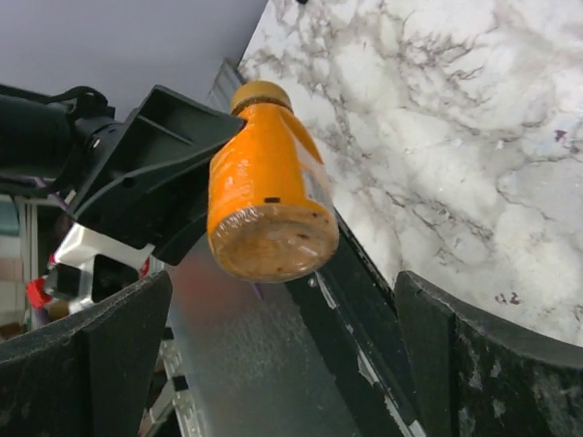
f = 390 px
If y increases upward from the bottom of the image, is the y of the bottle at pixel x=272, y=227 minus the y of the lid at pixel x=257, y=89 negative or positive? negative
Scanning this photo from top to bottom, which of the bottle at pixel x=272, y=227 or the lid do you reach last? the bottle
